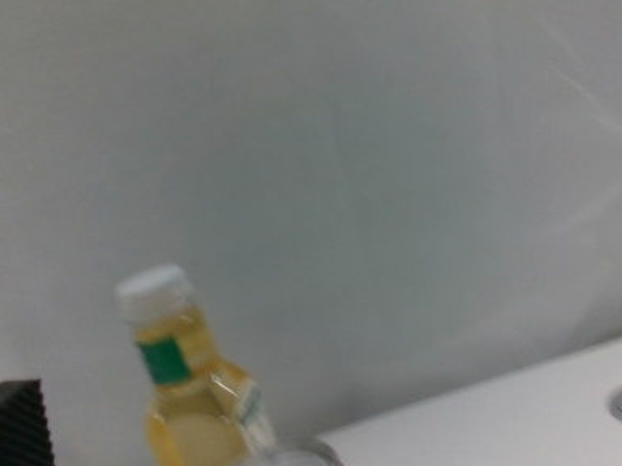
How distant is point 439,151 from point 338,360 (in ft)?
0.653

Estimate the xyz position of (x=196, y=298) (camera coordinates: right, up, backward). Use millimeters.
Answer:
(-95, -54, -607)

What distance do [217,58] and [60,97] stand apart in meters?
0.125

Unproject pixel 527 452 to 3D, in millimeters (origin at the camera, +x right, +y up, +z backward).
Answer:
(152, -153, -507)

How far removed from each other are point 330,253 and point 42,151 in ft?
0.797

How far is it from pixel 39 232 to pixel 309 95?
0.242 m

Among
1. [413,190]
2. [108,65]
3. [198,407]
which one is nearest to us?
[198,407]

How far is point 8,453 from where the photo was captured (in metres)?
0.105

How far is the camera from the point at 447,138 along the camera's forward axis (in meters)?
0.602

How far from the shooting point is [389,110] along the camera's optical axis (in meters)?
0.590

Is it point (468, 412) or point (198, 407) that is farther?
point (468, 412)

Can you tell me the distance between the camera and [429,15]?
0.579 metres

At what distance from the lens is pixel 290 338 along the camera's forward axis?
24.50 inches

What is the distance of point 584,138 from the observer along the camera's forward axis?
0.622 meters

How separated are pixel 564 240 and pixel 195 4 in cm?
36.9

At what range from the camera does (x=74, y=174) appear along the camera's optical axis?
1.898ft

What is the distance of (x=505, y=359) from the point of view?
2.128 ft

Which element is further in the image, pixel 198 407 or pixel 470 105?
pixel 470 105

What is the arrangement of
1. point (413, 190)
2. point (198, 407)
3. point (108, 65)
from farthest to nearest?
point (413, 190), point (108, 65), point (198, 407)

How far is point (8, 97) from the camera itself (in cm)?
56.3

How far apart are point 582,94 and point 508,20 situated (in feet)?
0.301

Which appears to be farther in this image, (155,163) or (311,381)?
(311,381)

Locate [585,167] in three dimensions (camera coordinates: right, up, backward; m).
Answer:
(0.238, 0.056, -0.628)
